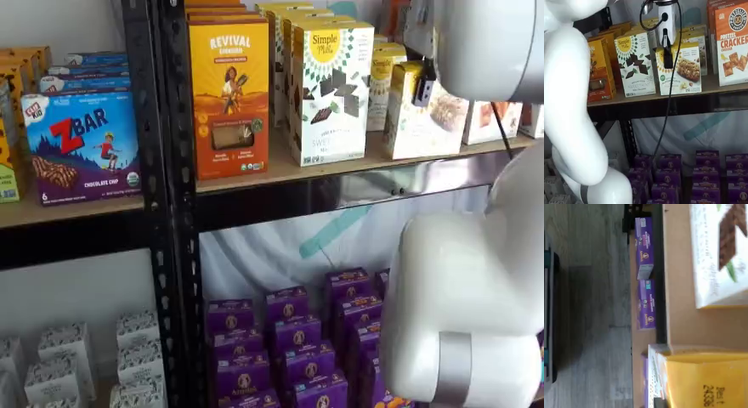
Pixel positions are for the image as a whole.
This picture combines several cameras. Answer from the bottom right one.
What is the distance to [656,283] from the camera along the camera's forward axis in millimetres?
319

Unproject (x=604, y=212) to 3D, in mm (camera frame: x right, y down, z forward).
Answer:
(-169, -377, 1040)

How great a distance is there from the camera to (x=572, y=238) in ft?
3.32

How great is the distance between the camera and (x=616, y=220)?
104.0 cm

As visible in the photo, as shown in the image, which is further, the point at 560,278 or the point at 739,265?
the point at 560,278

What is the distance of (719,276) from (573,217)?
952 millimetres

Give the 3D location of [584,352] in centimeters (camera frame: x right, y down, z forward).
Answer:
(-22.8, 17.6, 95.1)

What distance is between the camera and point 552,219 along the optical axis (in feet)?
3.33

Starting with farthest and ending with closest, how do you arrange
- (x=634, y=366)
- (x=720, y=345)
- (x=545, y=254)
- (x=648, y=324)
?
(x=634, y=366), (x=648, y=324), (x=545, y=254), (x=720, y=345)

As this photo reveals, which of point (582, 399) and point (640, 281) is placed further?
point (582, 399)

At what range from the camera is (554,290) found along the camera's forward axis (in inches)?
32.41

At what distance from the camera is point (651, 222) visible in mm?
753

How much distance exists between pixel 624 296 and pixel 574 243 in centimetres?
28.8

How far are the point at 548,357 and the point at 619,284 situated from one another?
1.519 ft

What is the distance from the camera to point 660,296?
301mm

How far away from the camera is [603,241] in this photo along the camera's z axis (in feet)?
3.35
